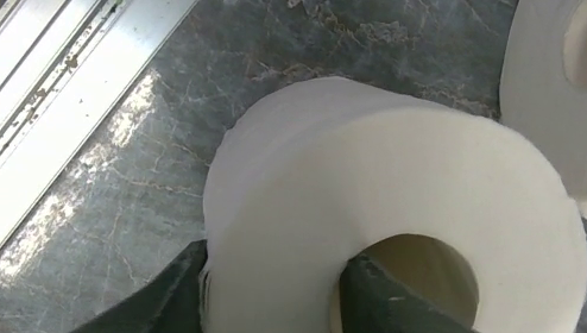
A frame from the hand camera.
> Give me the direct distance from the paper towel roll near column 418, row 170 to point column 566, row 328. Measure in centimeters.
roughly 6.1 centimeters
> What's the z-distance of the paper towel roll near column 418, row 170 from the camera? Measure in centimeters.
roughly 11.8 centimeters
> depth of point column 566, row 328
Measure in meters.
roughly 0.133 meters
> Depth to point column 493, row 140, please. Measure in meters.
roughly 0.119 meters
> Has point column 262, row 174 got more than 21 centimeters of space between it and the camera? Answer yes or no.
no
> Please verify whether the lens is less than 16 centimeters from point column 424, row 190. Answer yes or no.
yes
